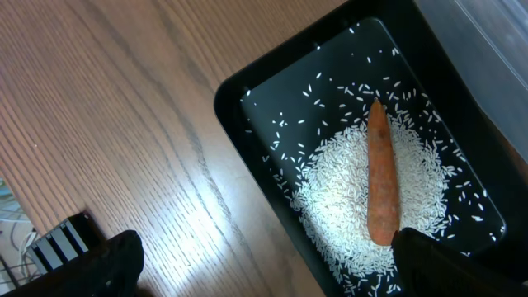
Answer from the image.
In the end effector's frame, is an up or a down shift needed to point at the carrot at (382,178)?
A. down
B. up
A
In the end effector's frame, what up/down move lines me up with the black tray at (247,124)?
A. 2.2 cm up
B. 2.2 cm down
B
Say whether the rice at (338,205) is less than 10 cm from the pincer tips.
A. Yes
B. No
B
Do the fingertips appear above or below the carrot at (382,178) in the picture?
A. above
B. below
B
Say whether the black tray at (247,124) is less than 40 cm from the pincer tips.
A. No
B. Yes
B
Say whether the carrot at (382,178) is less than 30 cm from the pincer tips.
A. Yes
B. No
A
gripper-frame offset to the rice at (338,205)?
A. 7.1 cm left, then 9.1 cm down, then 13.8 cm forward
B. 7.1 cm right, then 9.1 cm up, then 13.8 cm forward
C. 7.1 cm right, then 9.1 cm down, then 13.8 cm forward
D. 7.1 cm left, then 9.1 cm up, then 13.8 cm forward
C
